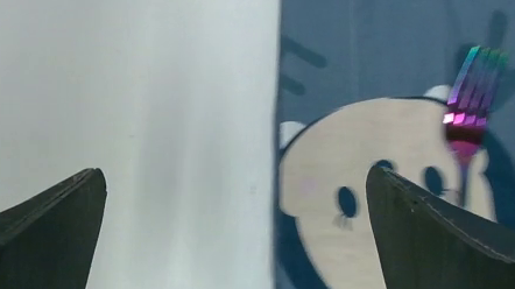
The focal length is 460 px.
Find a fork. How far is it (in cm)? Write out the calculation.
Position in the image: (474, 89)
Opposite edges: (443, 118), (485, 129)
Span in pixels = √((485 - 443)² + (129 - 118)²) = 43 px
Actual span ≈ 2.6 cm
Distance = focal length · actual span / span in pixels = 460 · 2.6 / 43 = 27.8 cm
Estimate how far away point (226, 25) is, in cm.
30.8
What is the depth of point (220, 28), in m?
0.307
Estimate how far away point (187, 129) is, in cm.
29.6
